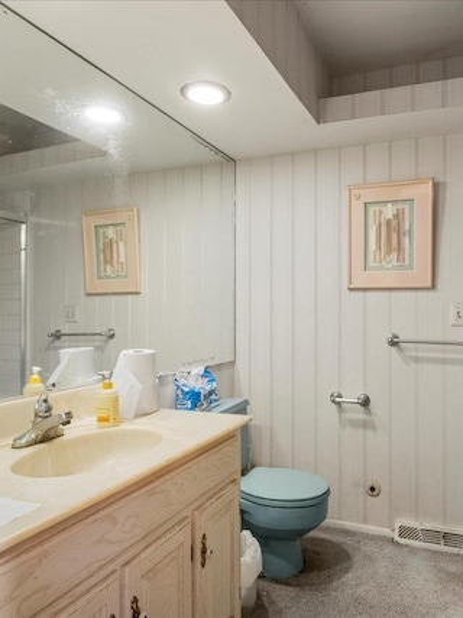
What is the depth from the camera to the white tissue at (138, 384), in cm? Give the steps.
Edges: (128, 348), (134, 418)
Real size across the view ≈ 24.9 cm
Size in the image = √((134 − 128)² + (418 − 348)²) = 70 px
Focal length ≈ 420 px
Depth = focal length × real size ÷ size in the image = 420 × 24.9 ÷ 70 = 149.4 cm
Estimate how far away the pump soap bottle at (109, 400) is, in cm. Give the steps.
Edges: (105, 379), (108, 427)
Real size across the view ≈ 15.7 cm
Size in the image = √((108 − 105)² + (427 − 379)²) = 48 px
Depth = focal length × real size ÷ size in the image = 420 × 15.7 ÷ 48 = 137.4 cm
